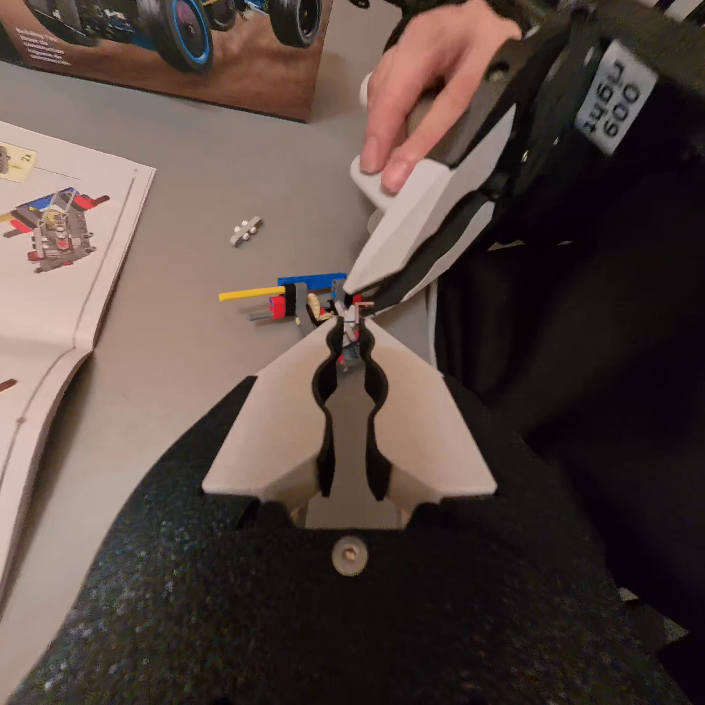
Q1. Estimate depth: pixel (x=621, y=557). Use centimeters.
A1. around 19.4 centimeters

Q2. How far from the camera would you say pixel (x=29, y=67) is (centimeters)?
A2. around 19.7 centimeters

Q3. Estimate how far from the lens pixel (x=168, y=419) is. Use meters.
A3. around 0.171 meters

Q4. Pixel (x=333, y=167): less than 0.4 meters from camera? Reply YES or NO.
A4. YES

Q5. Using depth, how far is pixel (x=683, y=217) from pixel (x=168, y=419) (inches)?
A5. around 13.0 inches

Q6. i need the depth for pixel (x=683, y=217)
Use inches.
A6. around 7.0 inches

